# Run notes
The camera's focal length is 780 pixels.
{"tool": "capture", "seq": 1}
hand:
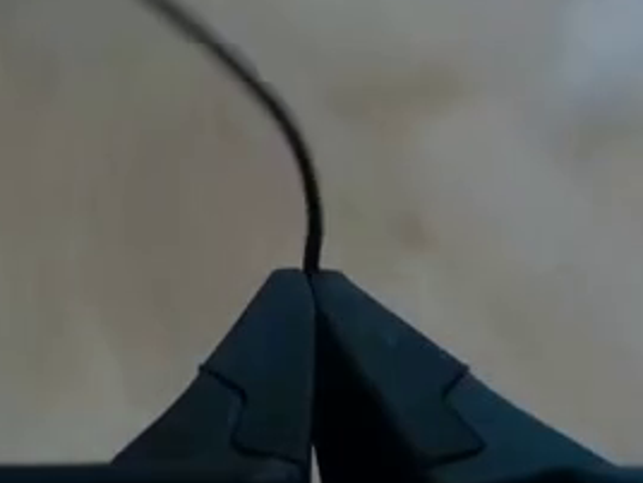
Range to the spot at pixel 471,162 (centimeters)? 22.7
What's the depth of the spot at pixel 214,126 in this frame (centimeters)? 23.5
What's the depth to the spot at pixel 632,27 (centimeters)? 25.8
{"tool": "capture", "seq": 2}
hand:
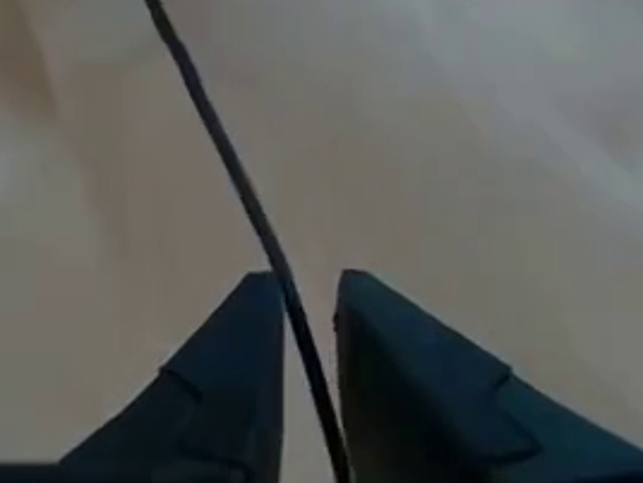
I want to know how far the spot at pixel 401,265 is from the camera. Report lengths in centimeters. 18.9
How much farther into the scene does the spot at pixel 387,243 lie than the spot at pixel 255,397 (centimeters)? 12.2
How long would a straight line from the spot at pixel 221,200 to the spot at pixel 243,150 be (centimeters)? 2.0
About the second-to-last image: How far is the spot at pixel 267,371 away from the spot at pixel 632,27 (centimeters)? 22.5
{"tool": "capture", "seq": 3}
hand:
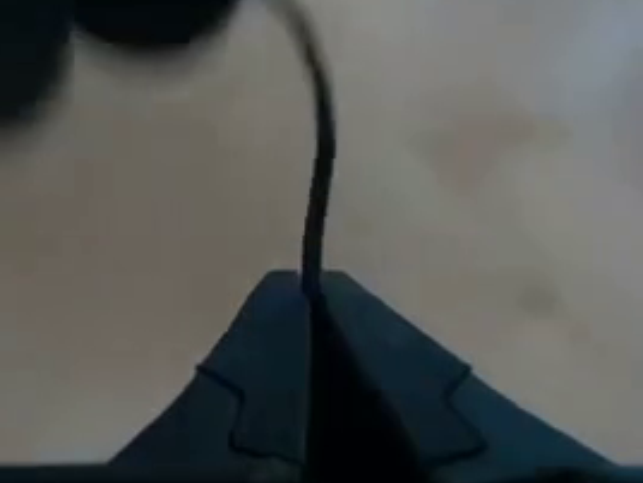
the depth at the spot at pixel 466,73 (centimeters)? 24.8
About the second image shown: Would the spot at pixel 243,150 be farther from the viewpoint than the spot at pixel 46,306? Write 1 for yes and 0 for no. 1
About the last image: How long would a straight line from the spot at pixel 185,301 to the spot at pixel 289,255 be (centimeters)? 3.0
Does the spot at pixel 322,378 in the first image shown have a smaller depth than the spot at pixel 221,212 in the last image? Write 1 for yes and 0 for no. 1
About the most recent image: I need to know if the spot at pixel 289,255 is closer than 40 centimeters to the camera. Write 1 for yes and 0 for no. 1
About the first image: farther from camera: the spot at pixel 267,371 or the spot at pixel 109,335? spot at pixel 109,335
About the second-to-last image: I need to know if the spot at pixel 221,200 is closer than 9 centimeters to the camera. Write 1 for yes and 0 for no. 0
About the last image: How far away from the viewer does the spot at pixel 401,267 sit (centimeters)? 20.8
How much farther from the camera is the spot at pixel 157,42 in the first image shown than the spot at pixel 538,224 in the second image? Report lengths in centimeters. 6.1
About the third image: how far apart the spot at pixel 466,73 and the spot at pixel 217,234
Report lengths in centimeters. 9.6
